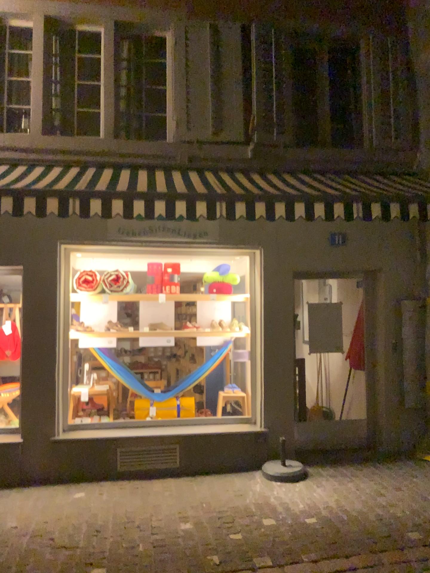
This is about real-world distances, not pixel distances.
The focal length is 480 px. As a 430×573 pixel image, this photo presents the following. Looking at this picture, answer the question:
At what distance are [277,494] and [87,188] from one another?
3218 mm

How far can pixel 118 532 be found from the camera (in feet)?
12.3

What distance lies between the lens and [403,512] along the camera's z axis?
398 centimetres

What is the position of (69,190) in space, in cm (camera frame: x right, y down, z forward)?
(-120, -75, 397)

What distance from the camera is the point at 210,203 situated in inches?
157

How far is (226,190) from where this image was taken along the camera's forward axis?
433cm

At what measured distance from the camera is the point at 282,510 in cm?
406

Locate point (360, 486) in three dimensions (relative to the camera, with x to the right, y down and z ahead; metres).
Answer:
(1.39, 1.95, 4.56)

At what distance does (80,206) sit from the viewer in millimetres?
3791

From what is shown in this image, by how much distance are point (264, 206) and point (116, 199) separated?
47.9 inches

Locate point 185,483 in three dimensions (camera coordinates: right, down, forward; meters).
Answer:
(-0.28, 2.02, 4.78)

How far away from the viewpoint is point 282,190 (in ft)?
14.4

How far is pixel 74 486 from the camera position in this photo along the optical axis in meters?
4.81

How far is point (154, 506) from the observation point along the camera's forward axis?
13.9 feet

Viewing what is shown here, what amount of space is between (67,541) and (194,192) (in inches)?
116

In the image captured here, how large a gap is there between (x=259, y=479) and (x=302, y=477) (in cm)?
42
